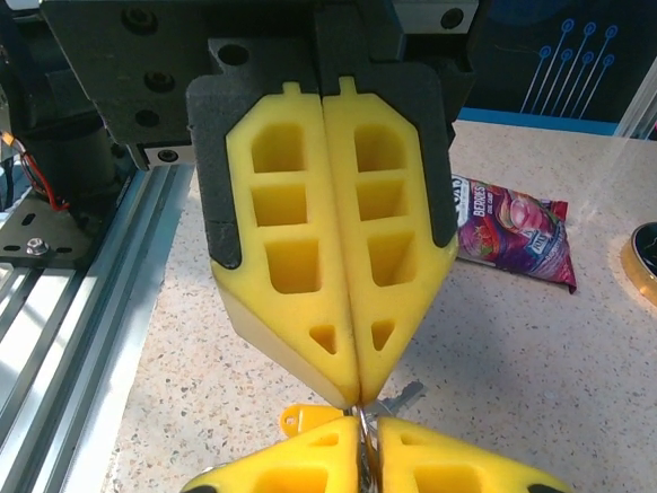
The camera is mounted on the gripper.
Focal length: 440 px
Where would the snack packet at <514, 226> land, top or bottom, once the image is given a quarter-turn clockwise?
bottom
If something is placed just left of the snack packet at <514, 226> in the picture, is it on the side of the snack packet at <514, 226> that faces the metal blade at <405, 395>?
yes
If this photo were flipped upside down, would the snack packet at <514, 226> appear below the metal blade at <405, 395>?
yes
